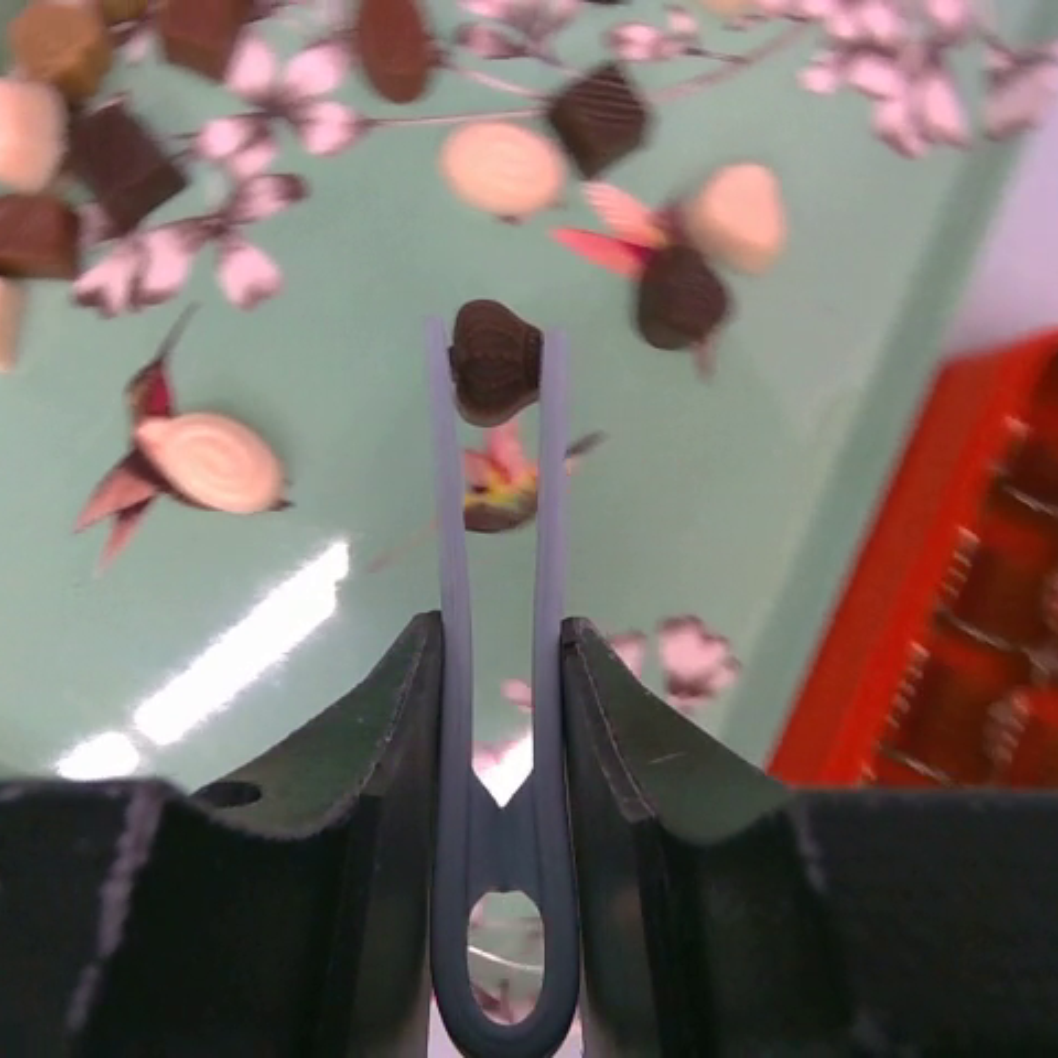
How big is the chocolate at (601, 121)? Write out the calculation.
True size ≈ 2.6 cm
Opposite edges: (575, 82), (624, 156)
Apparent size = √((624 - 575)² + (156 - 82)²) = 89 px
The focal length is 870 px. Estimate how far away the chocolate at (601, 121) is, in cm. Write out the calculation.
Distance = focal length × true size / apparent size = 870 × 2.6 / 89 = 25.4 cm
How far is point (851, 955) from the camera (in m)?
0.03
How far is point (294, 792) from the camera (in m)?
0.07
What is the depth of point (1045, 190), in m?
0.30
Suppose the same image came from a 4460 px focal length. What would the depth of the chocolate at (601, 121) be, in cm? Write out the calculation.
Distance = focal length × true size / apparent size = 4460 × 2.6 / 89 = 130.3 cm
